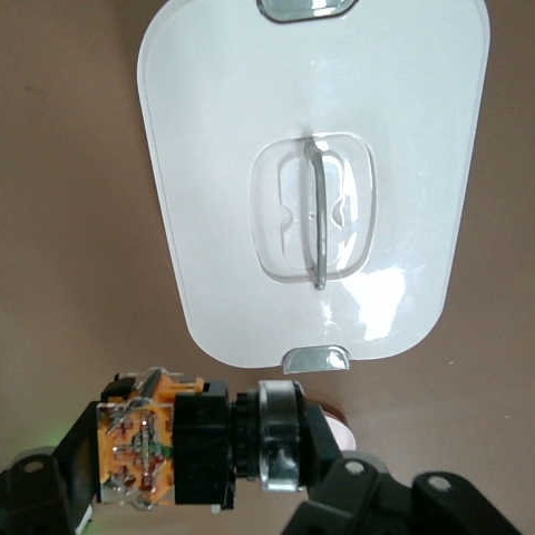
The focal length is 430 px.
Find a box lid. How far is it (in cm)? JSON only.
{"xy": [407, 134], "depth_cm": 30.7}
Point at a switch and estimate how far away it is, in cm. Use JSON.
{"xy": [195, 451], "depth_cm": 13.0}
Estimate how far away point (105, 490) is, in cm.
13.3
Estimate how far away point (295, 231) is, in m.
0.35
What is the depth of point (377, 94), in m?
0.29
